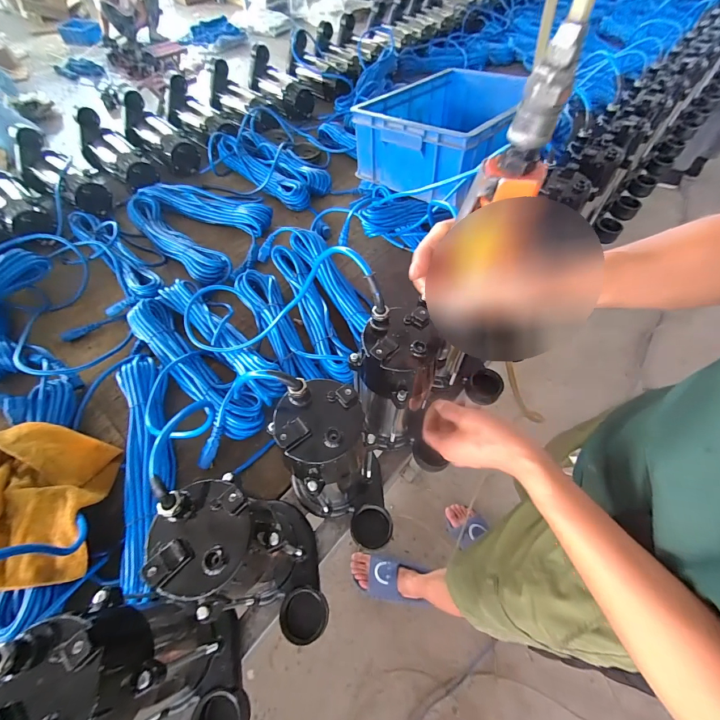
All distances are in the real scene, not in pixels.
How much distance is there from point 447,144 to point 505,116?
13.6 centimetres

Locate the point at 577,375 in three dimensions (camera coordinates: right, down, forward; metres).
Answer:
(0.951, 0.065, 1.537)

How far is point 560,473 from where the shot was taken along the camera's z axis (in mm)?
355

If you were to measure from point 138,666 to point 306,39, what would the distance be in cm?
171.8

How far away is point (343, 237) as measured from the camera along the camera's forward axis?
2.392ft

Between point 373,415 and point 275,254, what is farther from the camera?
point 275,254

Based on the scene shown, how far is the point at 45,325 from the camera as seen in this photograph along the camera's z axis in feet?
2.207

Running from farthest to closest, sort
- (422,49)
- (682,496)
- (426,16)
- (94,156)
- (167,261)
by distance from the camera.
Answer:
(426,16), (422,49), (94,156), (167,261), (682,496)

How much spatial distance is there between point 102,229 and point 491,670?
1.553 metres

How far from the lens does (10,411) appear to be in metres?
0.514

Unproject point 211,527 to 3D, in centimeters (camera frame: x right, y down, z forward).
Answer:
(-12.1, 13.5, 27.8)

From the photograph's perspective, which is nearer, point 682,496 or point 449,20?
point 682,496

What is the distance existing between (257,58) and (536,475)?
4.714ft

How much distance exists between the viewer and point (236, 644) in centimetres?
40.4

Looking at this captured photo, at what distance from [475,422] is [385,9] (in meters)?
1.783

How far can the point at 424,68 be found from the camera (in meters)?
1.372

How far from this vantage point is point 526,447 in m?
0.376

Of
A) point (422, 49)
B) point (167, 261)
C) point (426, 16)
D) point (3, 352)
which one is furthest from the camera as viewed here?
point (426, 16)

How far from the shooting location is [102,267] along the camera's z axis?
29.77 inches

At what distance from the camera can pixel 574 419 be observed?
148.0 centimetres

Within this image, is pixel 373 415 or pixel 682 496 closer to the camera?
pixel 682 496

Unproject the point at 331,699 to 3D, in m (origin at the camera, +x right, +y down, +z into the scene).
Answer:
(-0.082, 0.955, 0.989)

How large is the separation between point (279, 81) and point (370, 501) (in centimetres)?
133.7
